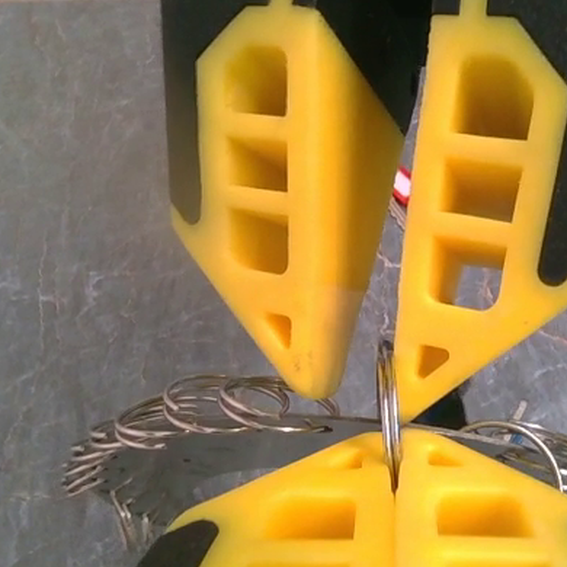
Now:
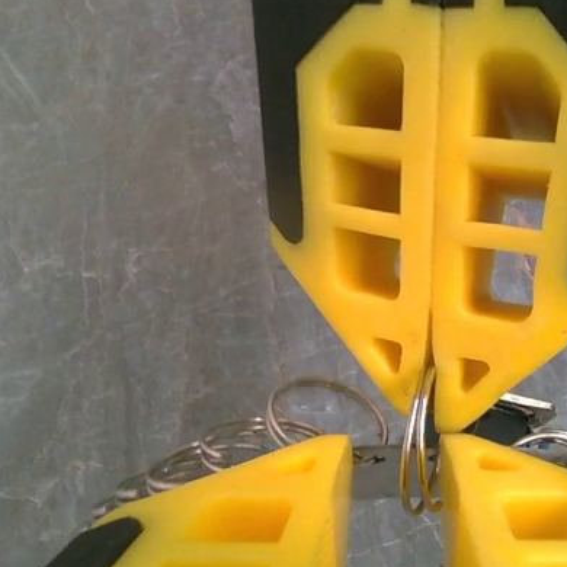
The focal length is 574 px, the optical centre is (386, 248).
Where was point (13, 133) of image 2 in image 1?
out of view
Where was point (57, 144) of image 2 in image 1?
[20, 167]
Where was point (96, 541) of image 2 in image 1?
on the gripper
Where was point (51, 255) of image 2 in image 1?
[8, 277]
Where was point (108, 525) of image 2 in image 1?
on the gripper
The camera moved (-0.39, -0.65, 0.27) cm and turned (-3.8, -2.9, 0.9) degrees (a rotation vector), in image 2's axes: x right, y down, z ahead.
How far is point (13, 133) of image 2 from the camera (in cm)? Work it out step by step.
Match in image 1: out of view, so can't triangulate
Estimated depth ~ 45.6 cm
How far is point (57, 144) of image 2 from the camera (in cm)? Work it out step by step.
Match in image 1: (20, 167)
Lens distortion: small
With the camera's turn undone = (20, 167) rotated by (3.8, 2.9, -0.9) degrees = (54, 136)
Disparity in y = 136 - 144 = -8 px, too small to triangulate
Estimated depth ~ 44.3 cm
